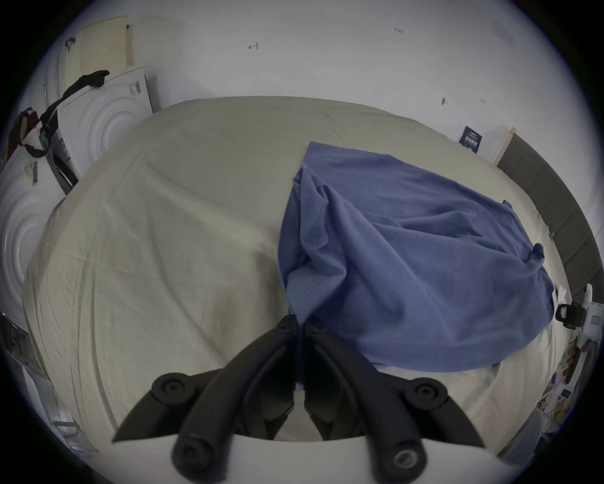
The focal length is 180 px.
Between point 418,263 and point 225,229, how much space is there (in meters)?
0.190

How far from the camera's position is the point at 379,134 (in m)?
0.354

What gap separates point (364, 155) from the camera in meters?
0.238

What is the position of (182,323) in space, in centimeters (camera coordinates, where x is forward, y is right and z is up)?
(10.7, -9.2, -6.2)

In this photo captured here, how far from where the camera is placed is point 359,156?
0.772 feet

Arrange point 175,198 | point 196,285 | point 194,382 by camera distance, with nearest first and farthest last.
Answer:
point 194,382 < point 196,285 < point 175,198

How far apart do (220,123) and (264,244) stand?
0.372 metres

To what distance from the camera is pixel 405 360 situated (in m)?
0.101

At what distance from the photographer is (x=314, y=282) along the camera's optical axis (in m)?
0.127

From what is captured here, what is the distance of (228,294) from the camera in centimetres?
12.5

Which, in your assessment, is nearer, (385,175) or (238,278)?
(238,278)

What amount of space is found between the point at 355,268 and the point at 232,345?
4.34 inches

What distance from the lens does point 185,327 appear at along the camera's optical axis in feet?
0.350

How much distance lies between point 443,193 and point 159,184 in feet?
1.391

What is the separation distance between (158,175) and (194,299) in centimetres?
22.6

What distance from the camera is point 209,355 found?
0.098 metres

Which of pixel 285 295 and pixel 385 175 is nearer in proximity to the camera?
pixel 285 295

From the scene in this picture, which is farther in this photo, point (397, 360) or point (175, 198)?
point (175, 198)

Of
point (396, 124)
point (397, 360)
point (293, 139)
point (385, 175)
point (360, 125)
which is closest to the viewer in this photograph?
point (397, 360)

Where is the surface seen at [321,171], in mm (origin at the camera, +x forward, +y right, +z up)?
(214, 24, 91)

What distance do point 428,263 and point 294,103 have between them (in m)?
0.602

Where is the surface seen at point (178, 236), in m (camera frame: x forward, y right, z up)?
(0.150, -0.123, 0.006)

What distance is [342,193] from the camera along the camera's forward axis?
193 mm
